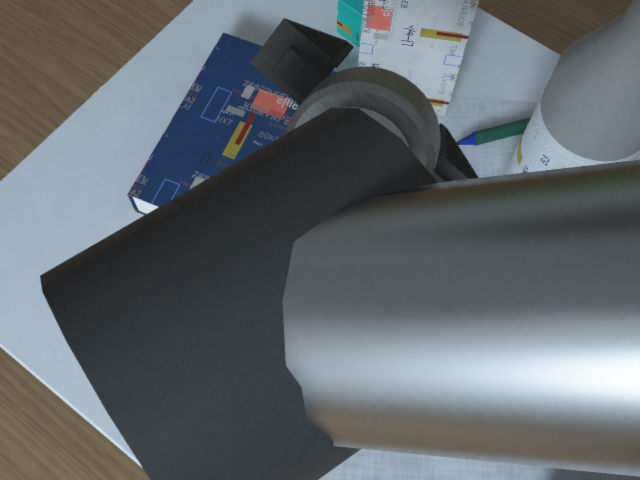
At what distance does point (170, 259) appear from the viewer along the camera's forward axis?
0.180 m

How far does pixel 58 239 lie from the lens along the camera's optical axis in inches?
25.13

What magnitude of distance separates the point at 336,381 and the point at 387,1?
455 mm

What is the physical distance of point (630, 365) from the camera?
0.435 ft

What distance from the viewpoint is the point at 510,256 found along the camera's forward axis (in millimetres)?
148

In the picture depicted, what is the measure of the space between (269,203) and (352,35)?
56.1 centimetres

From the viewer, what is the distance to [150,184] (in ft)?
2.044

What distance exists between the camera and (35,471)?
1262 millimetres

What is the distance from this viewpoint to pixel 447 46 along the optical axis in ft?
1.983

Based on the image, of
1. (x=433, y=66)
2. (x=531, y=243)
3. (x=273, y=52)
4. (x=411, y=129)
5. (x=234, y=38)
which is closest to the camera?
(x=531, y=243)

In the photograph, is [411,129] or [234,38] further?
[234,38]

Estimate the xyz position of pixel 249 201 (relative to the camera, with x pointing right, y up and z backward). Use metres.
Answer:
(-0.017, 0.009, -0.188)

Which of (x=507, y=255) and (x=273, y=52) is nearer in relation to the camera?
(x=507, y=255)

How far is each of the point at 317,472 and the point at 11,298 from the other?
1.609 ft

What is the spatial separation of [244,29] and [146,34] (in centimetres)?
97.6

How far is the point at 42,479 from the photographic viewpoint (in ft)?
4.123

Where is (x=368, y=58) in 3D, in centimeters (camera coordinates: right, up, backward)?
(4.0, 15.1, -63.3)

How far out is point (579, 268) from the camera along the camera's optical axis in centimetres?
13.9

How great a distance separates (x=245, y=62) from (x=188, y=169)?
0.116m

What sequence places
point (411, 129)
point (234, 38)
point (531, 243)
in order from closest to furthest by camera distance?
1. point (531, 243)
2. point (411, 129)
3. point (234, 38)

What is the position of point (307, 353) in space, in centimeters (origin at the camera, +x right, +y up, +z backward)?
(-0.3, -2.5, -17.0)

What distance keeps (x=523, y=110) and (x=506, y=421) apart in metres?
0.586

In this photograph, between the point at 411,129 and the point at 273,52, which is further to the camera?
the point at 273,52
